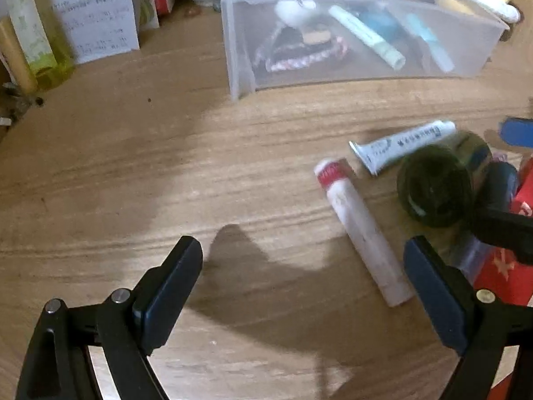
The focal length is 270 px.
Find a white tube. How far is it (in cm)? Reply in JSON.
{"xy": [363, 231], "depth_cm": 12.7}
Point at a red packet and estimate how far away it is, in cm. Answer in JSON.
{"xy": [521, 279], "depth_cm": 11.7}
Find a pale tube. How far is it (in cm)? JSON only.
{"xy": [370, 39], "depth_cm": 17.8}
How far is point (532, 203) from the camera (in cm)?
13.8
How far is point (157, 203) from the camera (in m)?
0.14
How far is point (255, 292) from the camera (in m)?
0.12
